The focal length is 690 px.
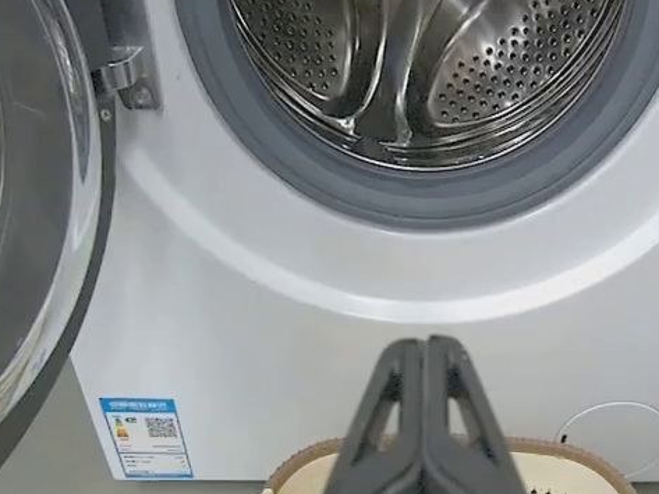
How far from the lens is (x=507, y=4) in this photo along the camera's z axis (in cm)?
77.1

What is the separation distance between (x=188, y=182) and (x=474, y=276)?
0.767 ft

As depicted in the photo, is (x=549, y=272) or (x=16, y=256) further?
(x=549, y=272)

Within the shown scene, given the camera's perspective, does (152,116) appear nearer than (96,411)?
Yes

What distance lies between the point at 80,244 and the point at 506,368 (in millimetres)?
371

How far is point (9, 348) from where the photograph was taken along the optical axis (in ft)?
1.142

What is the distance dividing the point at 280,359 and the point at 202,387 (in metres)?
0.081

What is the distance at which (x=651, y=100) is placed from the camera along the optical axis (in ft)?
1.560

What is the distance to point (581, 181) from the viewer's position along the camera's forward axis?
50.9cm

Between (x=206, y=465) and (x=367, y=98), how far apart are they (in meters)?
0.470

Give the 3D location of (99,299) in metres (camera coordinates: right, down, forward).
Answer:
(-0.185, 0.045, 0.587)

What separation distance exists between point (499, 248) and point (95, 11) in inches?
12.64

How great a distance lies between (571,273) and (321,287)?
0.208m

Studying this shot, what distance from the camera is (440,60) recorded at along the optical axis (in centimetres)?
82.6

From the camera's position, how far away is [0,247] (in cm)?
40.1

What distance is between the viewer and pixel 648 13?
0.443m

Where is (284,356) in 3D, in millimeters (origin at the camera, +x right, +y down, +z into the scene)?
(-40, 97, 598)

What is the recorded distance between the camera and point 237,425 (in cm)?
64.7

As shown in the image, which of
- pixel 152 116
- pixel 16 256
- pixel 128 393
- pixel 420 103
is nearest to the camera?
pixel 16 256

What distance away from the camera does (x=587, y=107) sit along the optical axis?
1.620 ft

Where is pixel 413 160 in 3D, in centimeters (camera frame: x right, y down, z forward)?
(6.7, -6.9, 56.5)

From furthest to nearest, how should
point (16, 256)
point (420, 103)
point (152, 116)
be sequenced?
point (420, 103) → point (152, 116) → point (16, 256)

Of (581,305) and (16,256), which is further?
(581,305)
